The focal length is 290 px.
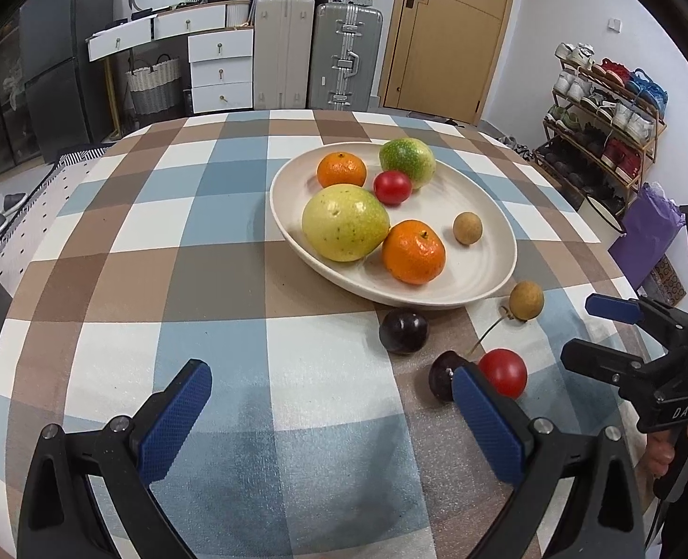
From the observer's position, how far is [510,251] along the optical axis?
223 mm

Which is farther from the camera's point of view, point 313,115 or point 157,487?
point 313,115

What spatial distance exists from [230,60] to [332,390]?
1832 mm

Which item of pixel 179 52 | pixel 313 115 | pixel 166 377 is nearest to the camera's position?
pixel 166 377

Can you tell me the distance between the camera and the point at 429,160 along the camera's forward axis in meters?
0.264

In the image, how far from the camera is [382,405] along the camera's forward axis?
15.6 cm

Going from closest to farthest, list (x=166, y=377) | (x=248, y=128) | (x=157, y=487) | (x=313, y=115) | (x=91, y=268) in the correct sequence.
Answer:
(x=157, y=487) < (x=166, y=377) < (x=91, y=268) < (x=248, y=128) < (x=313, y=115)

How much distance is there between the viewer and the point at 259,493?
0.114 metres

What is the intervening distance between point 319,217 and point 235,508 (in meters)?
0.179

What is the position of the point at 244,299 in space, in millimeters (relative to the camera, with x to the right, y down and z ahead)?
(-67, 14, 189)

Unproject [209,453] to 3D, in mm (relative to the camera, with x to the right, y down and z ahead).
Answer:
(-71, 93, 122)

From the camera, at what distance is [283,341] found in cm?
17.4

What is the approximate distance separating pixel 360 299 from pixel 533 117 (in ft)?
8.048

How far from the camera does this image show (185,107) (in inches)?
59.38

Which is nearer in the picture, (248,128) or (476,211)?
(476,211)

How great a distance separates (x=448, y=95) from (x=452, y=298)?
2.602m

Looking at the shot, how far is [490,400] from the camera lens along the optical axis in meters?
0.080

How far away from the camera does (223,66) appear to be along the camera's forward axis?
1.253 metres

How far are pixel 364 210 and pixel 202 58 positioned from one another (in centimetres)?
180.5

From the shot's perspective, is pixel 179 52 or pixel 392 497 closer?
pixel 392 497

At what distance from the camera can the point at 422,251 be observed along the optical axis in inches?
7.41

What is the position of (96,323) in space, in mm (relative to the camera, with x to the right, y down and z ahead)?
(-179, 33, 151)

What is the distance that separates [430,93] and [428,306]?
2565 mm
